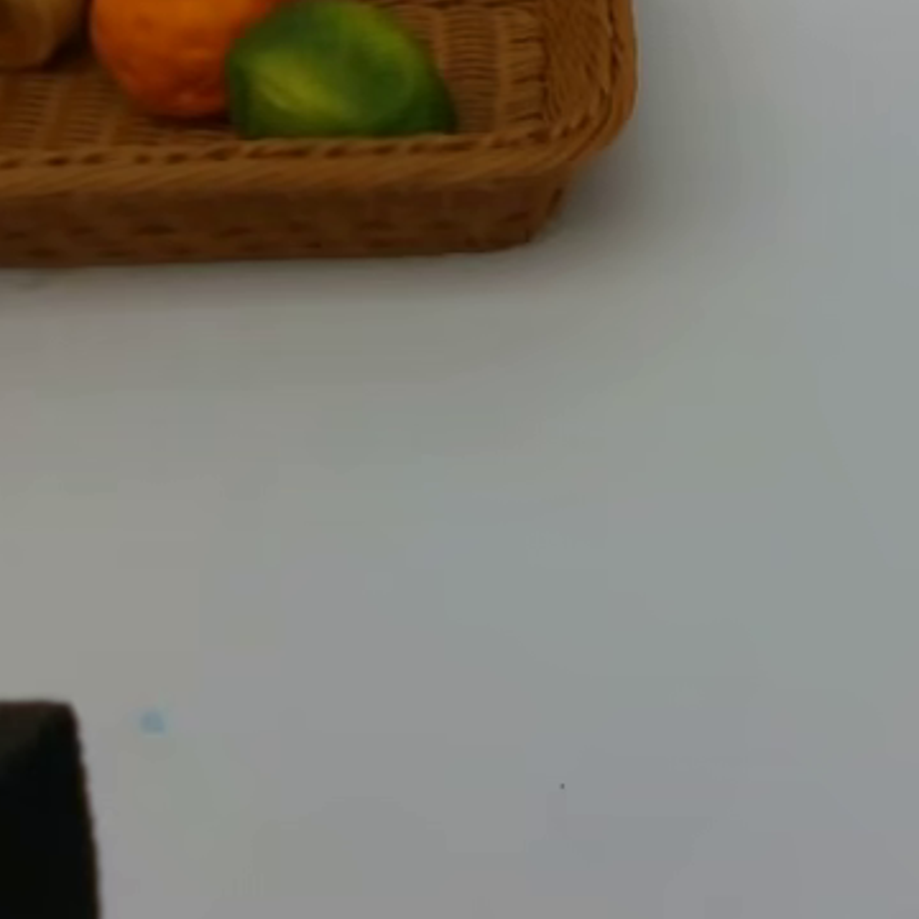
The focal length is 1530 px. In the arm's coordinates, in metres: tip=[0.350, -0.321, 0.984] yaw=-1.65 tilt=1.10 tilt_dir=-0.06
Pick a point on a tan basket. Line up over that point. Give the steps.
Tan basket: at (177, 213)
Spot straight below the gripper: below the image
Offset right in the image ~ -0.155 m
Offset up in the image ~ 0.320 m
Image right, in the arm's axes = (cos(yaw), sin(yaw)) = (cos(-1.65), sin(-1.65)) = (-0.079, -0.997)
Image up, in the arm's axes = (-sin(yaw), cos(yaw)) = (0.997, -0.079)
Move = offset right * image right + offset up * image up = -0.155 * (-0.079, -0.997) + 0.320 * (0.997, -0.079) = (0.331, 0.129) m
New position = tip + move = (0.350, -0.321) + (0.331, 0.129) = (0.681, -0.192) m
Distance to move = sqrt(0.331**2 + 0.129**2) = 0.355 m
Lined up before the move (within 0.02 m)? 0.355 >= 0.02, so no
